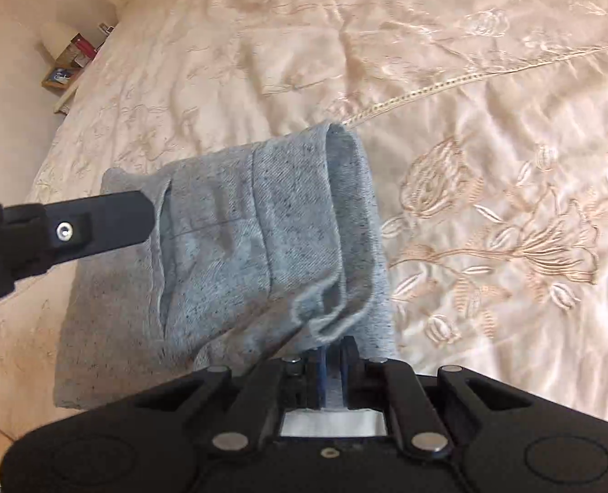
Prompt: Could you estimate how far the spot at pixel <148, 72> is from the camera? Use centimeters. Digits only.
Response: 53.4

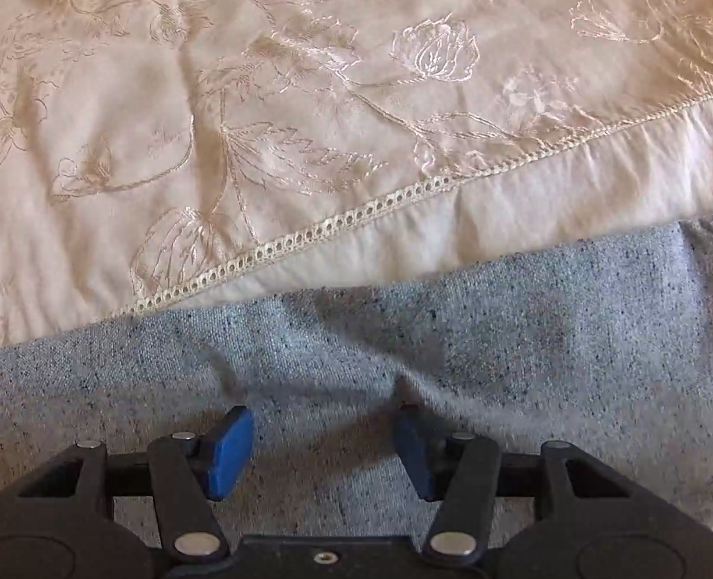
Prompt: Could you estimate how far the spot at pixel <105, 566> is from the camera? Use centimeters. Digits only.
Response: 4.5

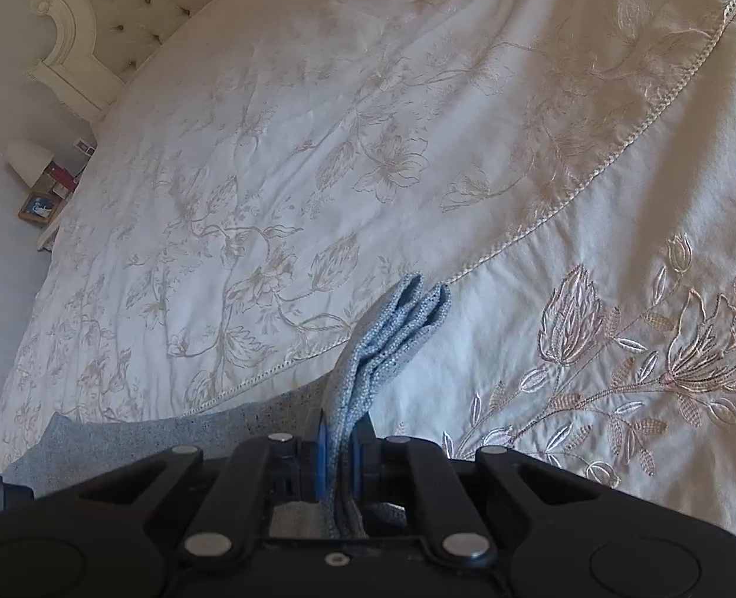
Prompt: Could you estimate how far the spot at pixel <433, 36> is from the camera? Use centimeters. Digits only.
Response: 48.3

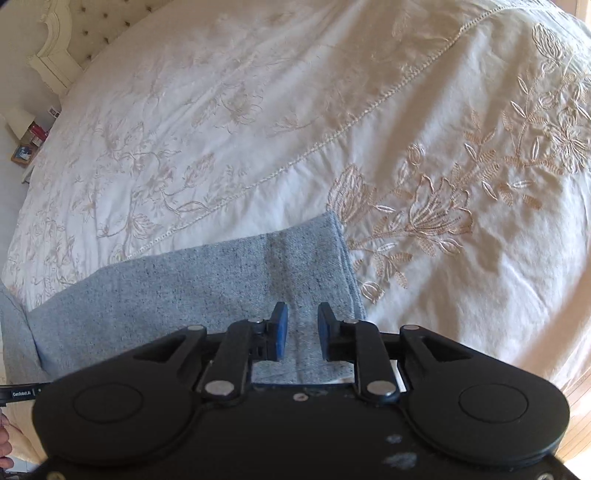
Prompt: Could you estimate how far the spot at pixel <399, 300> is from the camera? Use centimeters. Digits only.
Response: 21.4

